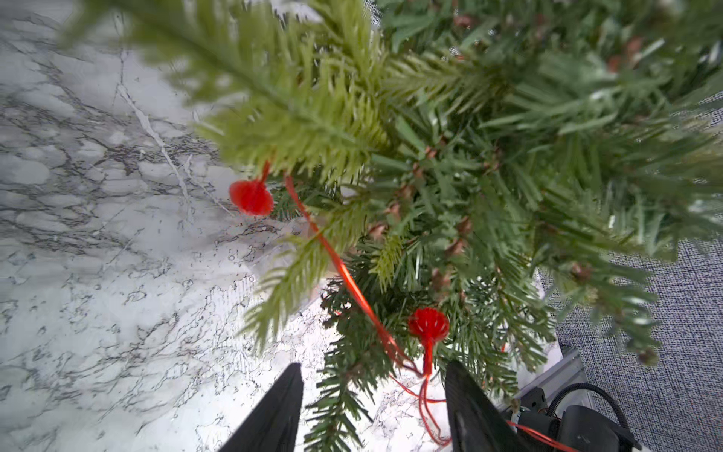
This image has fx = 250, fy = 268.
**Estimate the distance from the camera to the point at <77, 73>. Report lengths in cm. Return JSON.**
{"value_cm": 24.9}

**What is the distance between the camera and the point at <638, 394>? Report lengths in cm. Return JSON.**
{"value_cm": 53.5}

**From the camera, how far is the point at <399, 277>? Report lengths in cm. Return JSON.**
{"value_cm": 12.3}

**How far into the scene is the point at <223, 387>, counting from the camera? Report lengths in cm. Return JSON.**
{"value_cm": 24.7}

**Depth reading at the point at <157, 156>? Report lengths in cm. Return JSON.**
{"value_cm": 26.6}

**Give the depth of the point at <564, 135> relative to the camera. Report lengths in cm. Return JSON.**
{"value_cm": 6.9}

